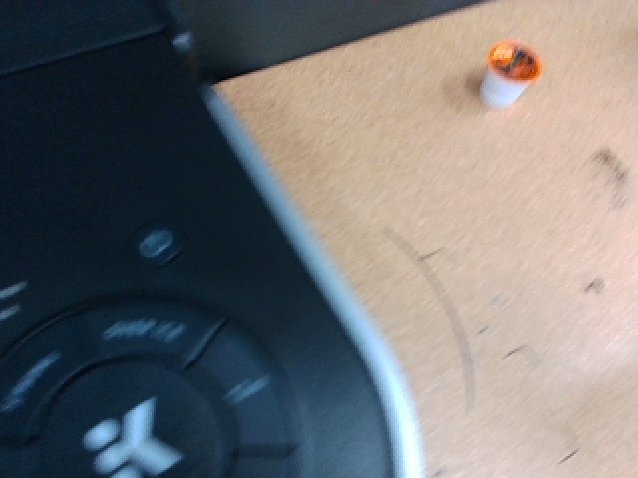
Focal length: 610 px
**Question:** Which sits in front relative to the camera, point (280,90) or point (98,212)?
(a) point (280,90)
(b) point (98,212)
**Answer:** (b) point (98,212)

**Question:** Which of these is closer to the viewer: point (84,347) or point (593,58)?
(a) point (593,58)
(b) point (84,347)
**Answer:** (b) point (84,347)

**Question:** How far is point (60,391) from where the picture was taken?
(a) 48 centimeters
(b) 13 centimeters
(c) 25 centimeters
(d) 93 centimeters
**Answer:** (b) 13 centimeters

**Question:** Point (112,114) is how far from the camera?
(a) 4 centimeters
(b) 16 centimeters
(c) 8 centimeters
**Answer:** (b) 16 centimeters

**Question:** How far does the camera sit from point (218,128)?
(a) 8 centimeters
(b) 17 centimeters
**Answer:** (b) 17 centimeters

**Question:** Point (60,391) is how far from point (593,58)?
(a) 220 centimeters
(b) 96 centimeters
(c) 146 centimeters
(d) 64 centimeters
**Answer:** (d) 64 centimeters

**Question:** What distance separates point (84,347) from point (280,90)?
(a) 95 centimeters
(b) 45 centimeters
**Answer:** (b) 45 centimeters

